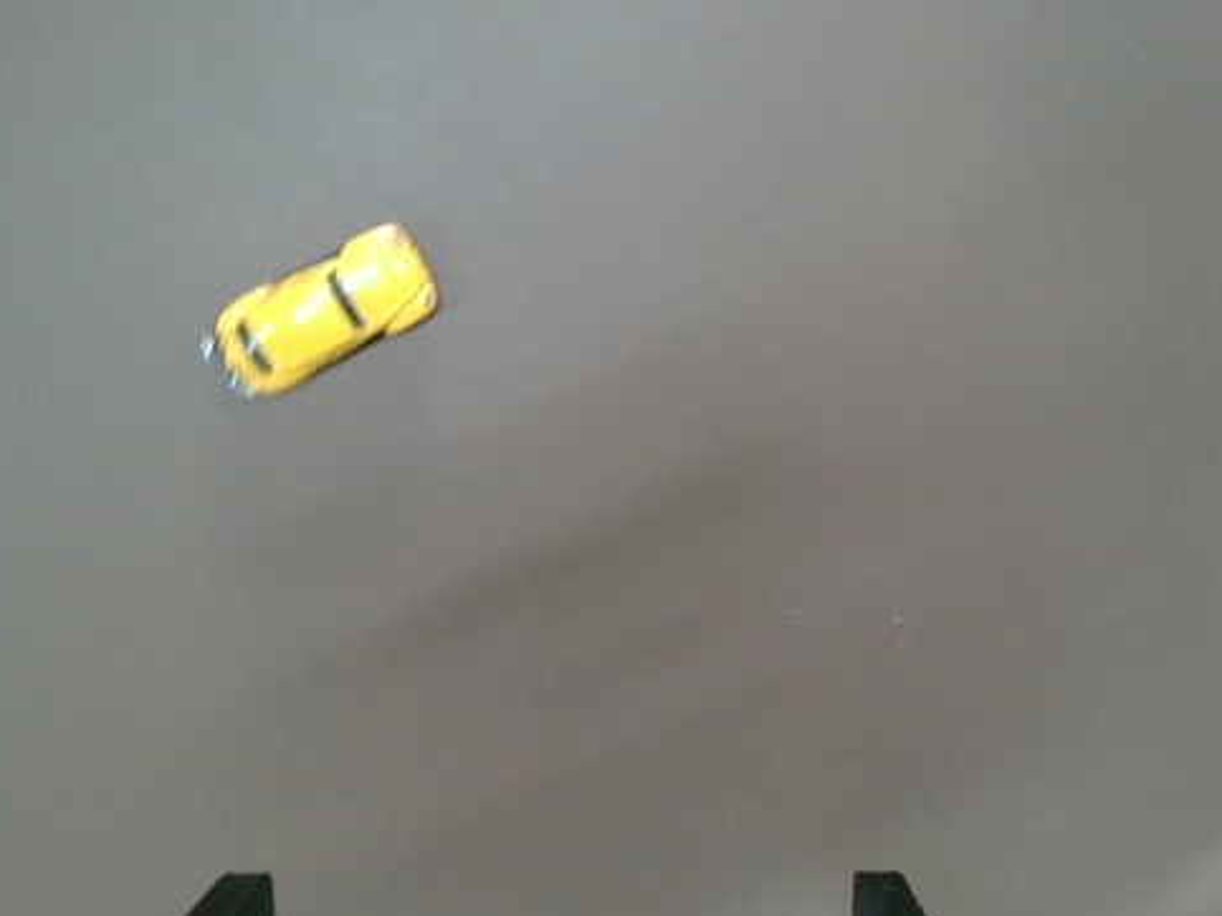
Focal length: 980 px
Is the car near (322, 309)'s width under 0.02 meters? Return a boolean. -> False
Guess how far the car near (322, 309) is from the lens. [m] Tell me briefly. -> The car near (322, 309) sits 0.457 meters from the camera.
Report the longest visible dimension of the car near (322, 309). [m] Tell me briefly. -> Measured along its longest side, the car near (322, 309) is about 0.112 meters.
